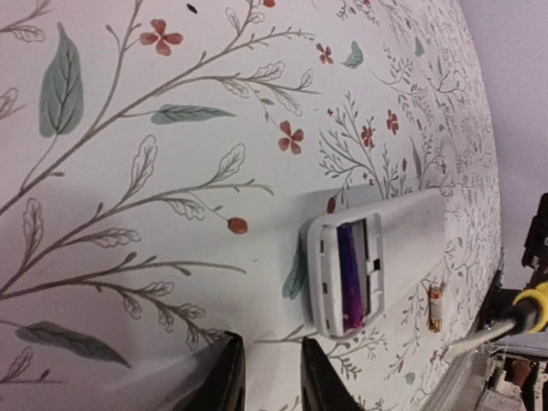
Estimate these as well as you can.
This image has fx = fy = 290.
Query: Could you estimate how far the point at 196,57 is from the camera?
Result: It's 3.5 inches away.
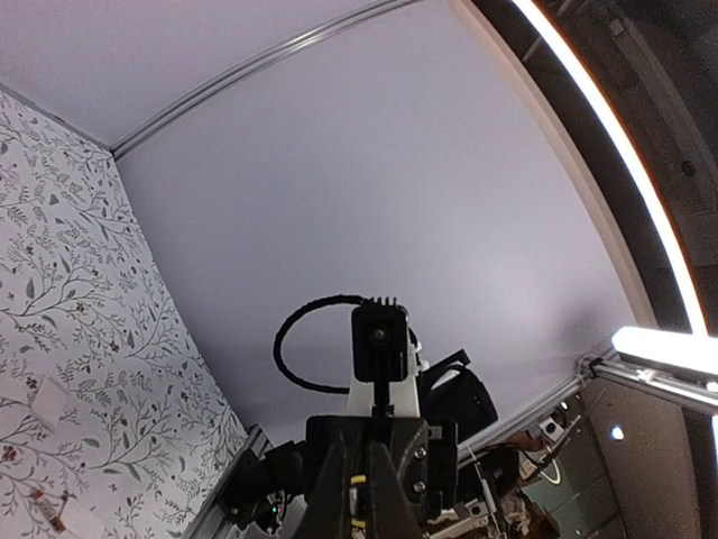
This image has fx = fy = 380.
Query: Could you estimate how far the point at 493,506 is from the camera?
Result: It's 25.5 inches away.
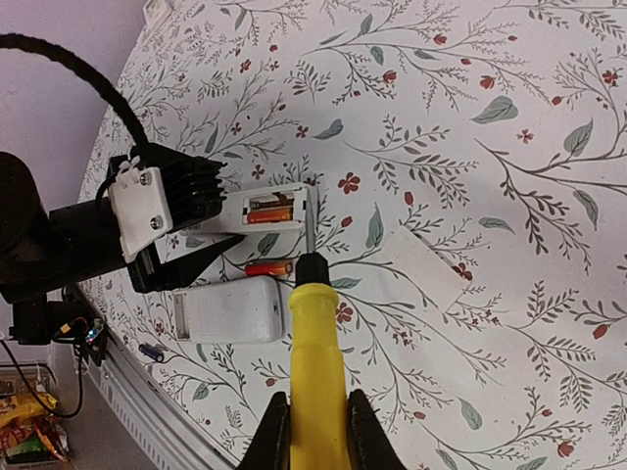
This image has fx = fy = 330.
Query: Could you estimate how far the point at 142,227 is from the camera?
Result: It's 7.0 inches away.
